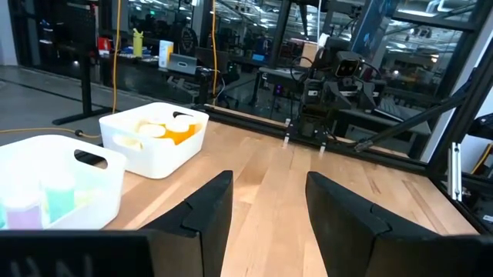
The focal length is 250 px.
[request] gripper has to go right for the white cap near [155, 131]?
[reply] no
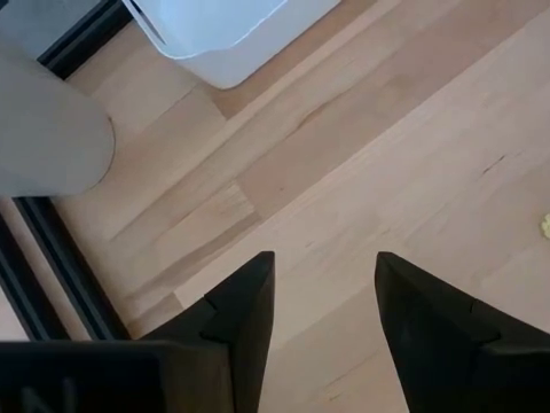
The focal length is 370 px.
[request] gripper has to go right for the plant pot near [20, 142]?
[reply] no
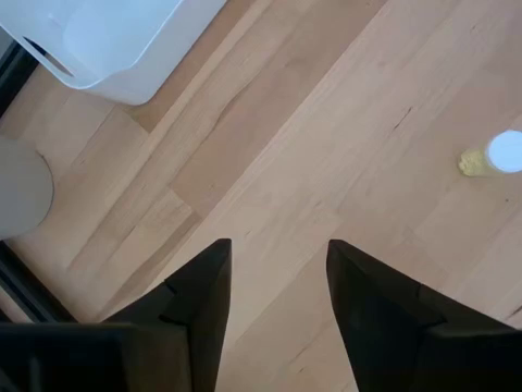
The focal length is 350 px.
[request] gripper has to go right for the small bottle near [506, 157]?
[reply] yes
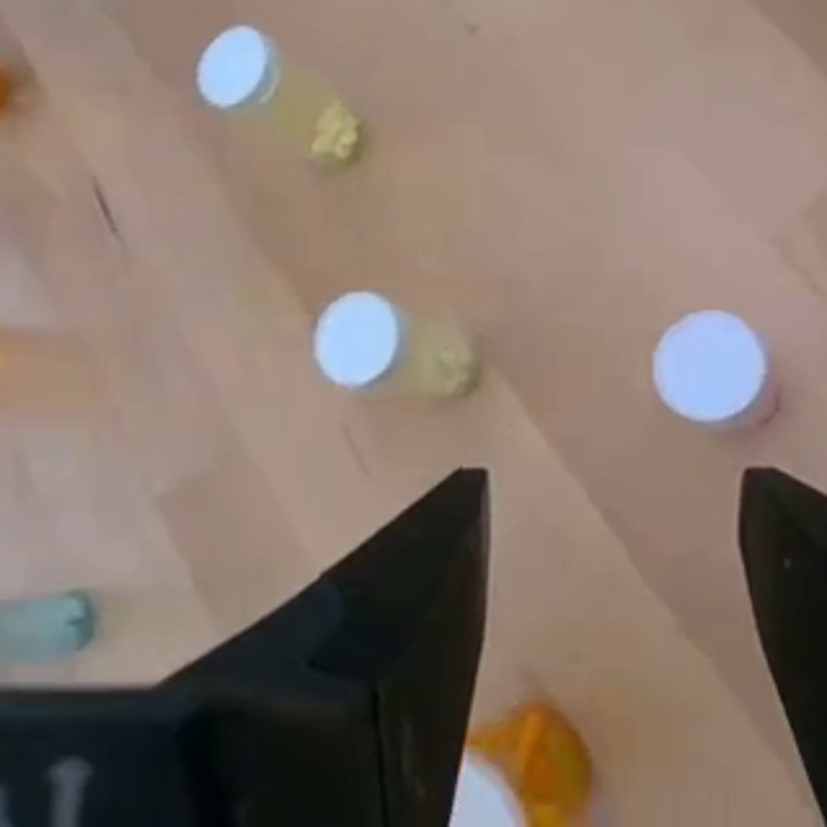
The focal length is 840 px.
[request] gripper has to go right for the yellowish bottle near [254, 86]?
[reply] no
